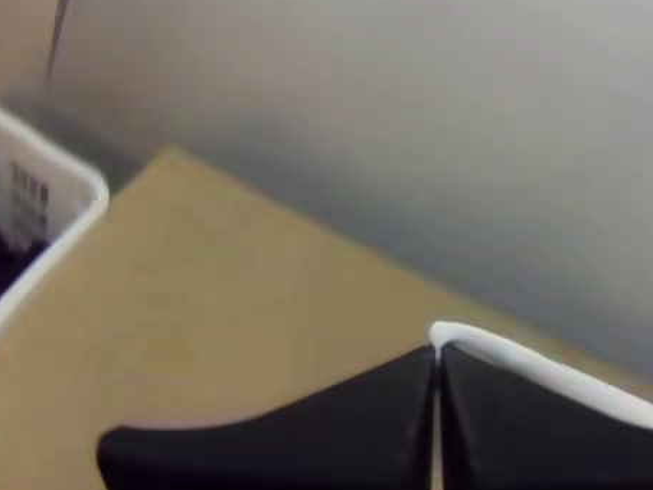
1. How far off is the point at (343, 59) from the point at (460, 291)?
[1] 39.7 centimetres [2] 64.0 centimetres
[1]
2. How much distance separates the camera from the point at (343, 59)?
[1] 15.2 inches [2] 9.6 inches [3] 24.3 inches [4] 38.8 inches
[3]
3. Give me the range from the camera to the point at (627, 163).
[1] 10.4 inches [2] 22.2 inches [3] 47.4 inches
[2]
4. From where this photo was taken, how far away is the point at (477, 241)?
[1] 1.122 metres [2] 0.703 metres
[2]
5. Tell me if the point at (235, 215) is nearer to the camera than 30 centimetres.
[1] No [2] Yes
[1]
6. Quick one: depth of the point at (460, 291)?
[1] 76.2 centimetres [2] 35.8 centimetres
[1]
